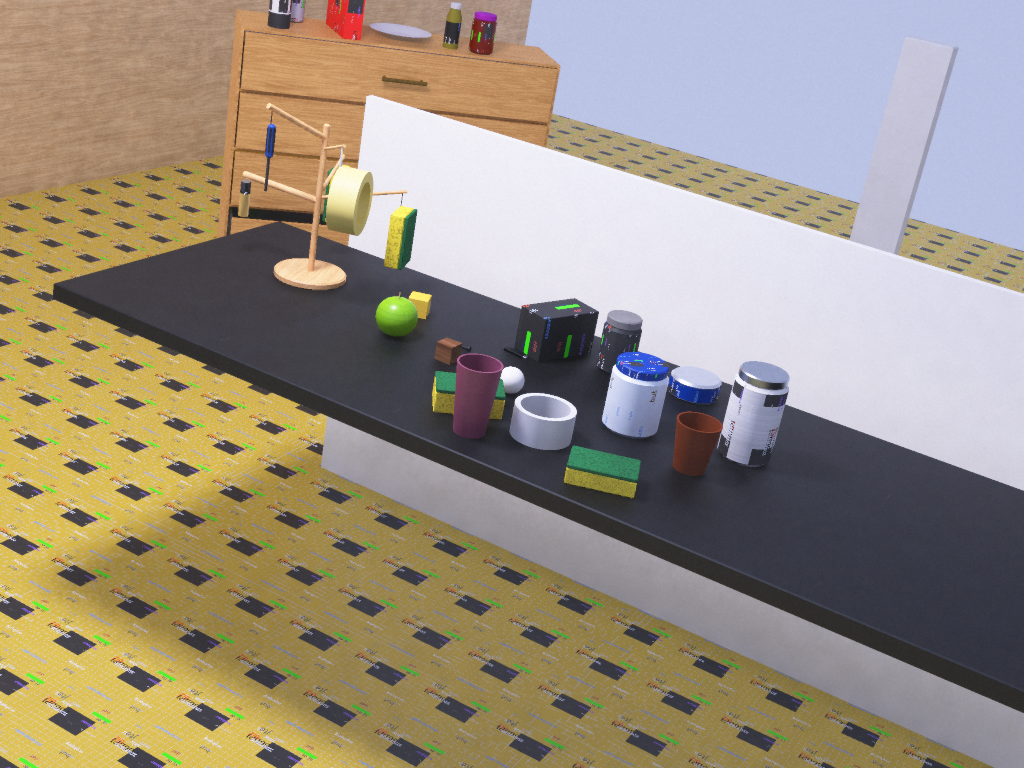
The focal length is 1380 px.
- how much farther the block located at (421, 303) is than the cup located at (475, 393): 42 cm
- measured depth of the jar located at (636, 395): 208 cm
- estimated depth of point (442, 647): 269 cm
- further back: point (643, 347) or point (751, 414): point (643, 347)
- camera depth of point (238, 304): 234 cm
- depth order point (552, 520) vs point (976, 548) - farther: point (552, 520)
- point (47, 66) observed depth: 459 cm
